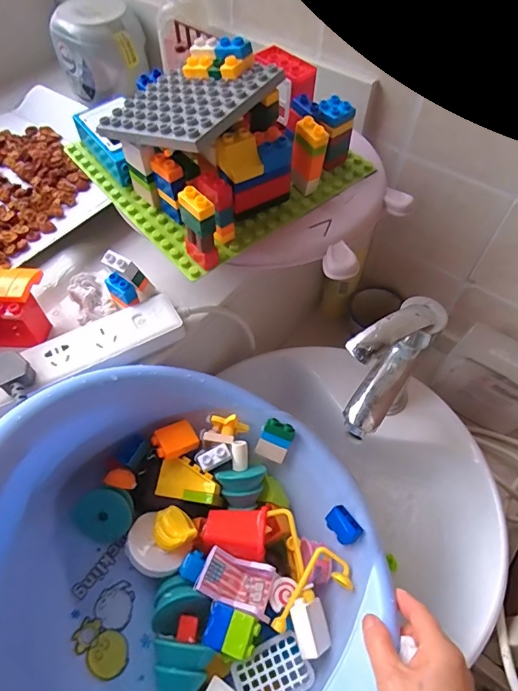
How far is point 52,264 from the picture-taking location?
0.53 metres

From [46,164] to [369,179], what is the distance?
459 mm

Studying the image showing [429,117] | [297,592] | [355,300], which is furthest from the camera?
[355,300]

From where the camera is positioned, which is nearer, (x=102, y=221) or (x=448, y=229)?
(x=102, y=221)

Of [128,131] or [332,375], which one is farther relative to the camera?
[332,375]

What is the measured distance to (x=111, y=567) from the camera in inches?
16.33

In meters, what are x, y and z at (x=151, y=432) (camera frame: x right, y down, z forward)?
(-0.113, 0.091, 0.464)

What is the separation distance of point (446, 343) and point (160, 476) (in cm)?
50.5

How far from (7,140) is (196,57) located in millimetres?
411

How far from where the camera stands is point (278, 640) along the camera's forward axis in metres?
0.38

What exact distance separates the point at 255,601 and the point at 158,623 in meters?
0.09

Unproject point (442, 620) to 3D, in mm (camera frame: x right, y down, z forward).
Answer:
(191, 286, 461)

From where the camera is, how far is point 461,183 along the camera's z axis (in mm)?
574

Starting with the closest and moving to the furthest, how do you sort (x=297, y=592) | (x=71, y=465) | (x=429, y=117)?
(x=297, y=592) < (x=71, y=465) < (x=429, y=117)

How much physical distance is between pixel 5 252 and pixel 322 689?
1.869ft

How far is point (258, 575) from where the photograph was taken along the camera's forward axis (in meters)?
0.41

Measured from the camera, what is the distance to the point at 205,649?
36.7cm

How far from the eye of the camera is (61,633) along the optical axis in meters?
0.36

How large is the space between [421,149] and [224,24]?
1.085 feet

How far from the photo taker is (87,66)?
2.217 ft

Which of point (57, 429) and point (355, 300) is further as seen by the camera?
point (355, 300)

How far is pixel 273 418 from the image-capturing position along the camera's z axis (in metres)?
0.48

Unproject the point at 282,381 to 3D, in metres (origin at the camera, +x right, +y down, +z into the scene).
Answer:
(0.031, 0.048, 0.593)
